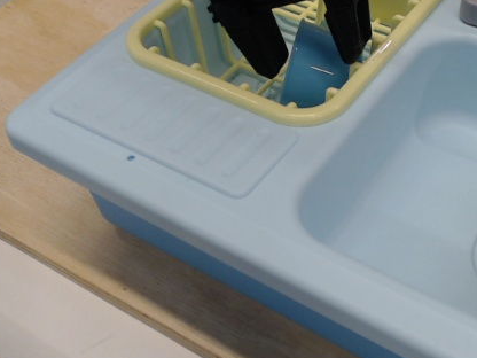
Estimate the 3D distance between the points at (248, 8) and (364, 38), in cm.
6.7
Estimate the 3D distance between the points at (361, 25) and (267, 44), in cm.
5.8
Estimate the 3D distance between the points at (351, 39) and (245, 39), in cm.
6.3
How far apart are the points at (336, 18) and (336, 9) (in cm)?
0.5
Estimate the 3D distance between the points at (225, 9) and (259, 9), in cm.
1.9
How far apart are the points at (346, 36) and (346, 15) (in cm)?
1.2
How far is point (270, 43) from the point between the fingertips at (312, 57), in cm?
2.9
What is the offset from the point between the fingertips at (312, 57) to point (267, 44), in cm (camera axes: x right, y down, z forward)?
-2.6, -0.9, 0.8
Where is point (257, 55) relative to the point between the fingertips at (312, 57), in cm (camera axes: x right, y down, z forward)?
-3.1, -0.1, -0.2
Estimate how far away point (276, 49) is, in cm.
41.5
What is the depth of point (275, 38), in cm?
41.5
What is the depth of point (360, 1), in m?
0.38
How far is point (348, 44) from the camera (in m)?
0.37
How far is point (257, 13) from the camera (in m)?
0.40
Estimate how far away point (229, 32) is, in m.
0.39
